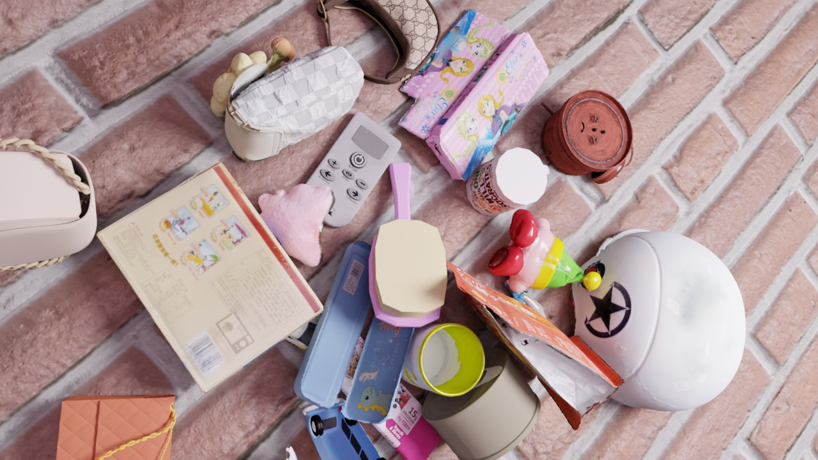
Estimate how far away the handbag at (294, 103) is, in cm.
70.3
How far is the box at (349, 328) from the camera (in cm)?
70.3
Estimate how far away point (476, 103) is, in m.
0.783
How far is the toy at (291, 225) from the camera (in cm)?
70.9
